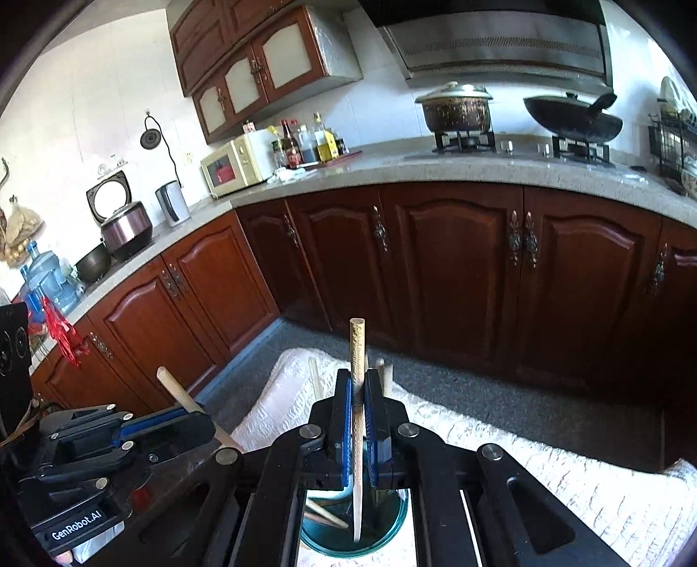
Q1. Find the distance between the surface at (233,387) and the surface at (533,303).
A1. approximately 1.344 meters

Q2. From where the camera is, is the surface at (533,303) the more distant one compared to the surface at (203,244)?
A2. no

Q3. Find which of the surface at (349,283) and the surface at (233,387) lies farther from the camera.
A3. the surface at (233,387)

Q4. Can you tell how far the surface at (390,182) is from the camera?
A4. approximately 0.657 meters

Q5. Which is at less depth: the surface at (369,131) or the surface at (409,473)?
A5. the surface at (409,473)

